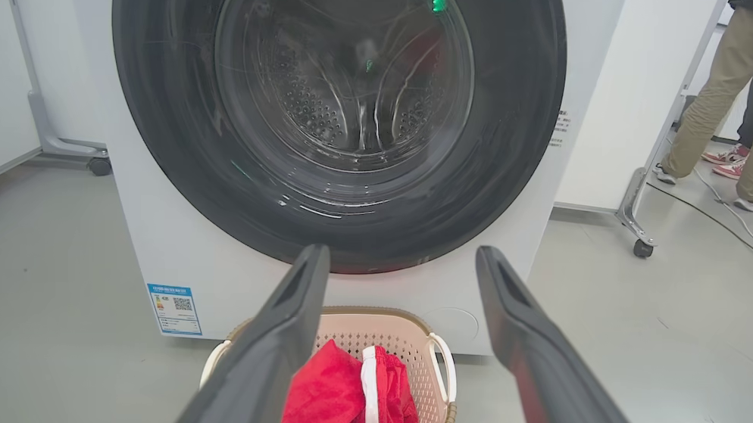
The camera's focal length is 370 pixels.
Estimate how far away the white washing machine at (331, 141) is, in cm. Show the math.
Actual size: about 54.5 cm
Opposite edges: (107, 141), (571, 141)
Size in pixels = 571 - 107 = 464 px
Distance = focal length * actual size / size in pixels = 370 * 54.5 / 464 = 43.5 cm
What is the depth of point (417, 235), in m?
0.46
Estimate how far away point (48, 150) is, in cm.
99.6
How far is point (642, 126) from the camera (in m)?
0.94
